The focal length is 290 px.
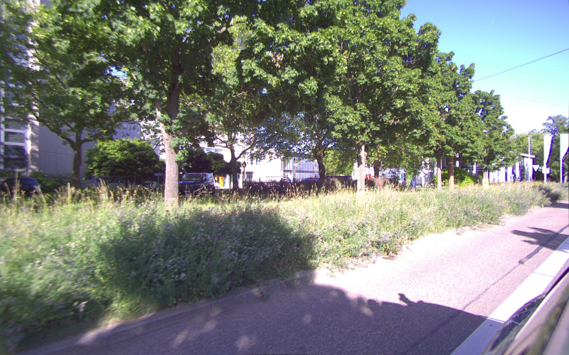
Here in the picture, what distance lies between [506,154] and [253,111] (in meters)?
32.1

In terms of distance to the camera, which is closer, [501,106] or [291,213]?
[291,213]

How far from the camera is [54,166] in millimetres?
30508

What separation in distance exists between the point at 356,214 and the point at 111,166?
27.8 m

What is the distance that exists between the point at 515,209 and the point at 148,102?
1423 centimetres

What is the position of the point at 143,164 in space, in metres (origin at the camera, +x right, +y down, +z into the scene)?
(-13.94, -0.96, 29.92)

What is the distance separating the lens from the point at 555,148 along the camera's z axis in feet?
201

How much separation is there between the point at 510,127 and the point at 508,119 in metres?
1.30

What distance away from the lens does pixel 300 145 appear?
3760 cm

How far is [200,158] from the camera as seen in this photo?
3189 cm

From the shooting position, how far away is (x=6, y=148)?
2518cm

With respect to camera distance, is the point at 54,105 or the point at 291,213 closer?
the point at 291,213

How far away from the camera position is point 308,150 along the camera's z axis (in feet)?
118

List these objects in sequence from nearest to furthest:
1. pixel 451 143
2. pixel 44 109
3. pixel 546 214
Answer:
pixel 546 214 < pixel 44 109 < pixel 451 143

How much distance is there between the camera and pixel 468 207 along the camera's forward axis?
8.69m

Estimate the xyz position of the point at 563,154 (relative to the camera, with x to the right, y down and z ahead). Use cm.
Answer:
(5844, -387, 6071)

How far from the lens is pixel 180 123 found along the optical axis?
406 inches

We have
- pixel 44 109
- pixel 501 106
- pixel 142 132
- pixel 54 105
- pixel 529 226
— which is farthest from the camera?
pixel 501 106

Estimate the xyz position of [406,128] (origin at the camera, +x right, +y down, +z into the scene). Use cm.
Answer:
(743, -261, 1738)

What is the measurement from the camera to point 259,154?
3370cm

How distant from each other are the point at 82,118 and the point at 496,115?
36.6 m

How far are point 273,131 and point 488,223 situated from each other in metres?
17.9

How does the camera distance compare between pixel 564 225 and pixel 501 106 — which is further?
pixel 501 106
